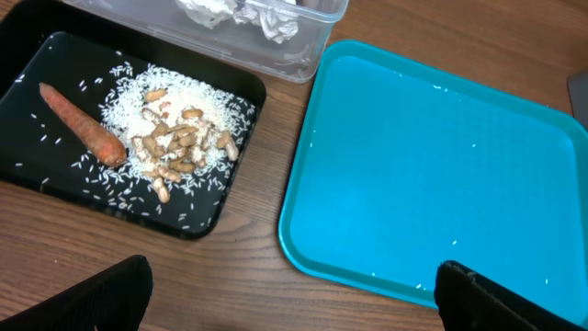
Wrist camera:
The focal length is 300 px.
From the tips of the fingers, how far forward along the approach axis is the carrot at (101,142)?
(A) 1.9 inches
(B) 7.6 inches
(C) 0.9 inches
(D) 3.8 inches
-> (B)
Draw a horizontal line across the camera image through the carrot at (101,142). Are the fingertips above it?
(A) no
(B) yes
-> (A)
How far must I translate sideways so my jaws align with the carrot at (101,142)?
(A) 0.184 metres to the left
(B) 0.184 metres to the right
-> (A)
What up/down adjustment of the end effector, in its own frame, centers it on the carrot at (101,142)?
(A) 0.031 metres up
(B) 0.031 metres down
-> (B)
